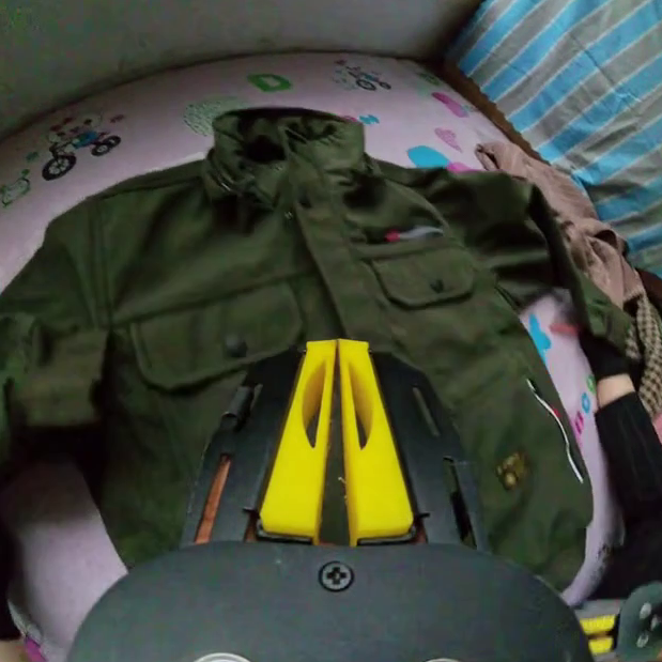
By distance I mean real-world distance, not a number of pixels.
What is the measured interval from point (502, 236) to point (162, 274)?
0.47m

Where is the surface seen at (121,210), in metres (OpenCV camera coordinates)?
(-0.215, -0.127, 0.252)

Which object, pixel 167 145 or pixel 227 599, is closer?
pixel 227 599

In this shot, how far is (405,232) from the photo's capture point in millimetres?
388

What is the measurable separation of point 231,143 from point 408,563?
1.183ft

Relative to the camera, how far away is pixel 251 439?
78 mm

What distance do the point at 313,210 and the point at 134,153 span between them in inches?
10.63

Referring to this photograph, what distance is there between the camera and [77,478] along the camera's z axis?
19.0 centimetres

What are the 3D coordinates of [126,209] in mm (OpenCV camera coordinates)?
(-210, -129, 256)

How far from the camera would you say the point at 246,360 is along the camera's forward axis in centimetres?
26.3

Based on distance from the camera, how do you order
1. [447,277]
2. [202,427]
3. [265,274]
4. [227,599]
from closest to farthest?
[227,599], [202,427], [265,274], [447,277]

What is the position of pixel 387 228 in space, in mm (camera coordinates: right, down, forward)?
(73, -134, 377)

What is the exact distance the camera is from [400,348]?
12.61 inches

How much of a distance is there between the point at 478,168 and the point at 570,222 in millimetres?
242

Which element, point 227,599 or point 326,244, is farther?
point 326,244

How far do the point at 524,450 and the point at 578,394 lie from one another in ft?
0.81

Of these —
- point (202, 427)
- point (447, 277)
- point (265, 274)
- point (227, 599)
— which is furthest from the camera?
point (447, 277)

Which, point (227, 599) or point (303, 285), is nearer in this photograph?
point (227, 599)

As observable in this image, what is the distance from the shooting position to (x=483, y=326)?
0.37 m

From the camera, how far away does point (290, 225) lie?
322 millimetres

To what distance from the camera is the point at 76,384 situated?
0.533ft

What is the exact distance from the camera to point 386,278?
346 mm

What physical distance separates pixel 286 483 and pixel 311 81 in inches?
28.63
